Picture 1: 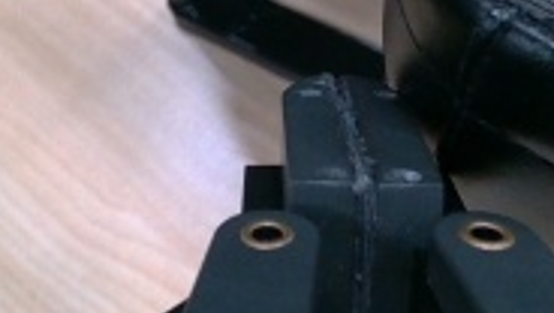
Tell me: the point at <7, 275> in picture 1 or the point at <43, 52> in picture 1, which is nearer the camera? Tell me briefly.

The nearer one is the point at <7, 275> in picture 1.

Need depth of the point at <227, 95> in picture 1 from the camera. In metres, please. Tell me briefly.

Around 0.300 meters.

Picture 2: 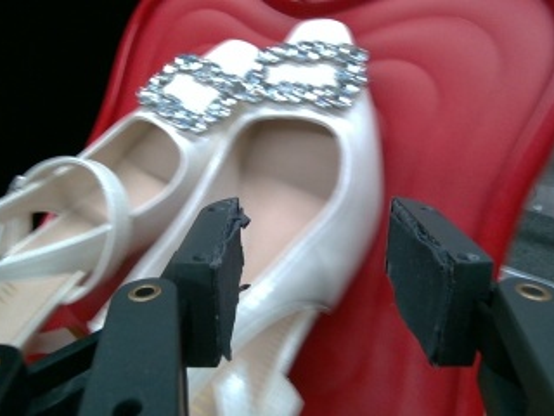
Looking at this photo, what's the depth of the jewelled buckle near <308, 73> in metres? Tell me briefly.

Depth: 0.188 meters.

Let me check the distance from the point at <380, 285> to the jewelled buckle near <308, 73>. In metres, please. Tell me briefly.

Just about 0.109 meters.

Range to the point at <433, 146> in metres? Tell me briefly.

Roughly 0.179 meters from the viewpoint.

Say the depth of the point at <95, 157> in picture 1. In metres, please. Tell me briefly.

0.299 meters.

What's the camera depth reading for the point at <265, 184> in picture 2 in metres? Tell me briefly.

Around 0.201 meters.

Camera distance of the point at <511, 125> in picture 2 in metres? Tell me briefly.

0.166 meters or so.

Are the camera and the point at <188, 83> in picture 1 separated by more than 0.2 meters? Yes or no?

yes

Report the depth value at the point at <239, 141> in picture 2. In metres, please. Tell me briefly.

Looks like 0.194 meters.

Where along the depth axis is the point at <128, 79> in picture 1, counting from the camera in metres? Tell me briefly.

Looks like 0.314 meters.

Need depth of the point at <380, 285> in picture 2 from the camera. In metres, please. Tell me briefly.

Estimated at 0.176 meters.

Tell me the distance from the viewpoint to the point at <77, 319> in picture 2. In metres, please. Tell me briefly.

It's roughly 0.235 meters from the lens.

